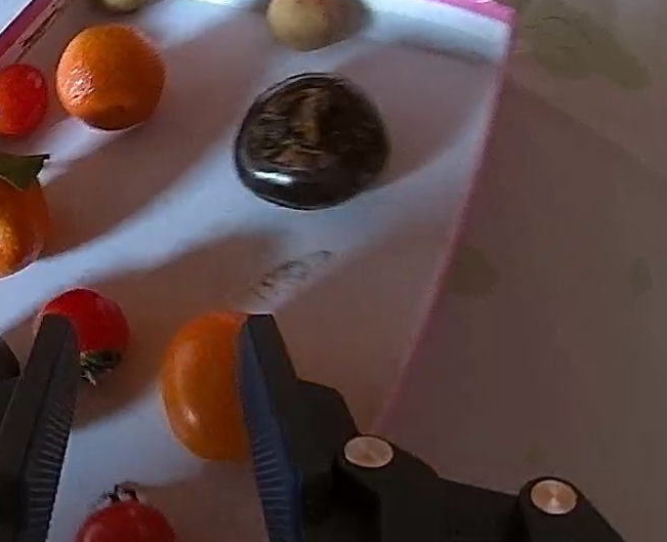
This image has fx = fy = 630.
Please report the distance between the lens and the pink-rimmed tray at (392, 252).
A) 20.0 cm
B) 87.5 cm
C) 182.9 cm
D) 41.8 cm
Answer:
A
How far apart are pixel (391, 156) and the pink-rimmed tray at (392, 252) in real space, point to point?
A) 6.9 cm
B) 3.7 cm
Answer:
B
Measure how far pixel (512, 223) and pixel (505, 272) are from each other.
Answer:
1.8 cm.
